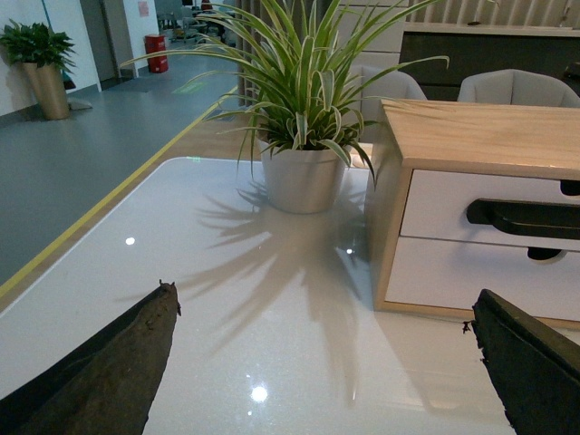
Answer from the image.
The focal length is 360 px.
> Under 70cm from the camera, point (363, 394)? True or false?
true
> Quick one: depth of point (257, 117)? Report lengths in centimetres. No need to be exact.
62cm
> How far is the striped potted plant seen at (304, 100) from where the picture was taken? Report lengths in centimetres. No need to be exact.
55cm
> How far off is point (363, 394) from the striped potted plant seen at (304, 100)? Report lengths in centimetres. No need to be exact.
41cm
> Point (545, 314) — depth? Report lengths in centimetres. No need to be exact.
44cm
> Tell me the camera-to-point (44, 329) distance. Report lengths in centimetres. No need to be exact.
44cm
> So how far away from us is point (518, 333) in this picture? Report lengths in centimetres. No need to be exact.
8cm
